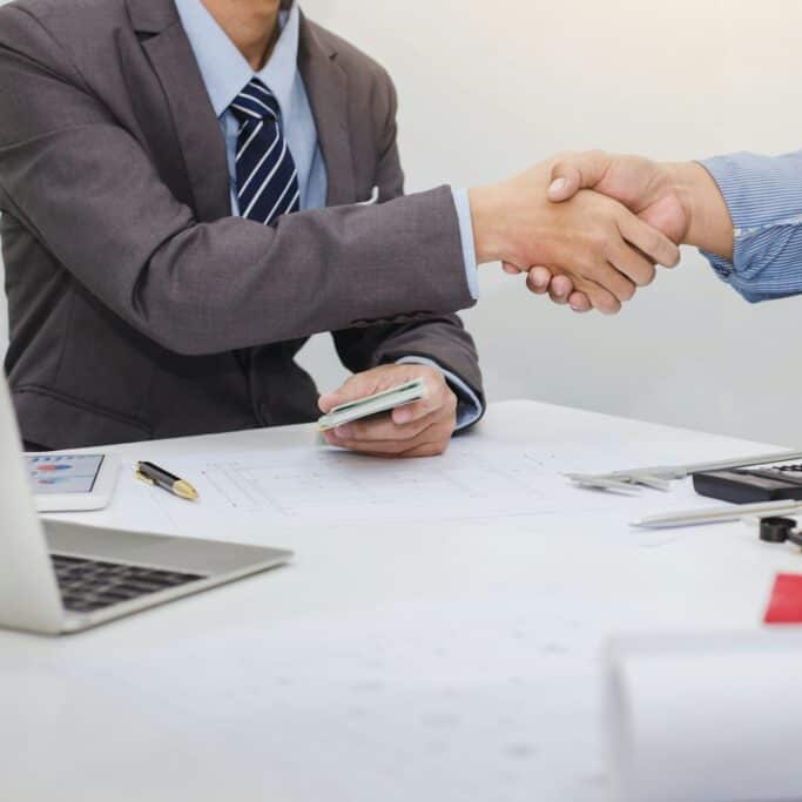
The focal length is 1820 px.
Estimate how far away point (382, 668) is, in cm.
107.9
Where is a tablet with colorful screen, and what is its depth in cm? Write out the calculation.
Position in the image: (71, 482)
Opposite edges: (29, 482), (115, 482)
Size in the image = 115 - 29 = 86 px
Actual size ~ 6.8 cm
Depth = focal length * actual size / size in the image = 1820 * 6.8 / 86 = 143.9 cm
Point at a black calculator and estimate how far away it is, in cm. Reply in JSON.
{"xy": [789, 484], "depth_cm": 140.7}
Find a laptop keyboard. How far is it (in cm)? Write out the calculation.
Position in the image: (108, 583)
Opposite edges: (59, 583), (203, 578)
Size in the image = sqrt((203 - 59)**2 + (583 - 578)**2) = 144 px
Actual size ~ 9.3 cm
Depth = focal length * actual size / size in the image = 1820 * 9.3 / 144 = 117.5 cm
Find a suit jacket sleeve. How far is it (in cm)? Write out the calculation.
Position in the image: (416, 327)
Opposite edges: (381, 73), (482, 410)
Size in the image = sqrt((482 - 381)**2 + (410 - 73)**2) = 352 px
Actual size ~ 36.5 cm
Depth = focal length * actual size / size in the image = 1820 * 36.5 / 352 = 188.7 cm
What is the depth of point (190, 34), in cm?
181.3
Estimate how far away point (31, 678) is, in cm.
106.2
